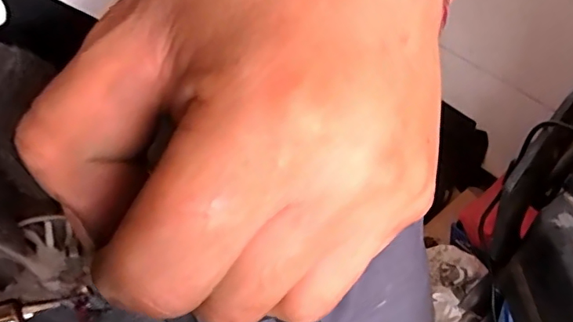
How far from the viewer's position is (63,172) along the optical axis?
133mm

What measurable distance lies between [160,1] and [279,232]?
5.7 centimetres

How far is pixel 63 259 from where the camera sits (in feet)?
0.535

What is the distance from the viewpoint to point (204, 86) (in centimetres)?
11.3

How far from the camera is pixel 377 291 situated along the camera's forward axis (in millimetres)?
505

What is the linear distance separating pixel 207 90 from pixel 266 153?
0.059 ft

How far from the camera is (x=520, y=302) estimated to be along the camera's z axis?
52.7 cm

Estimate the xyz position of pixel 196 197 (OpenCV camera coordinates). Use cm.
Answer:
(-1.6, 0.8, 10.8)

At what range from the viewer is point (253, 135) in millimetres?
104

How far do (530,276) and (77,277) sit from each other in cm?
47.4

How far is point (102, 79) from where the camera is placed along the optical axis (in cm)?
13.4

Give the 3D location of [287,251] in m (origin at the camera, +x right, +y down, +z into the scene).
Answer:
(0.001, 0.021, 0.124)

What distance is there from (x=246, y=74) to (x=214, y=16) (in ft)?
0.059

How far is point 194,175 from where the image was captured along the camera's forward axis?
108 millimetres

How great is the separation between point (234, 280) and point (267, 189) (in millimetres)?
31

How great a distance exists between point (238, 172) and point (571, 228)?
459 mm

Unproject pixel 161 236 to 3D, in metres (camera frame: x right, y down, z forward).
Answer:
(-0.023, 0.015, 0.111)

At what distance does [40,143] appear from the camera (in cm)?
13.3
